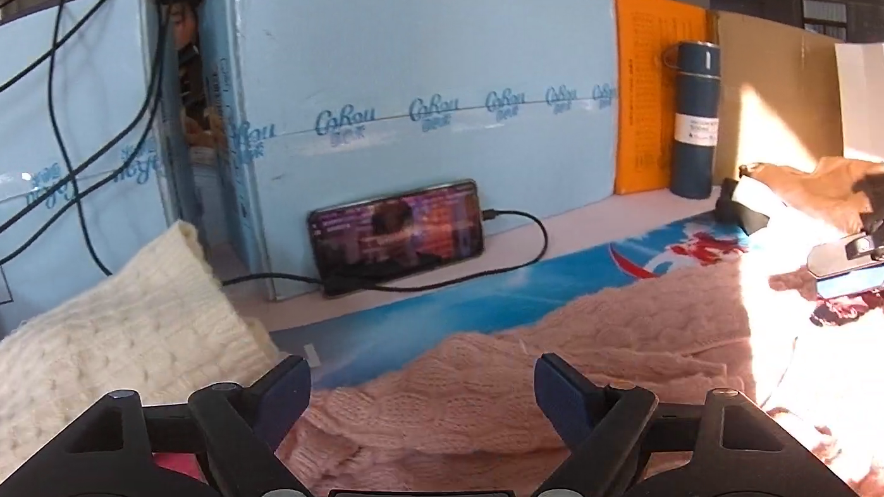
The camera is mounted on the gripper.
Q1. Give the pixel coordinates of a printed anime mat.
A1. (485, 300)

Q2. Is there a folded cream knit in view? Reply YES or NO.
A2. YES

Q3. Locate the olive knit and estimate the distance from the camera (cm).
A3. No olive knit in view, so I can't say.

